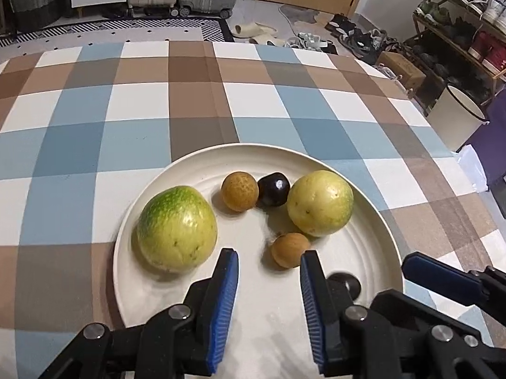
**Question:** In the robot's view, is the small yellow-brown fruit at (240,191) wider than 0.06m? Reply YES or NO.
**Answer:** NO.

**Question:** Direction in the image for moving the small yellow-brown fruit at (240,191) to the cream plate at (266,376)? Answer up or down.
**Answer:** Down.

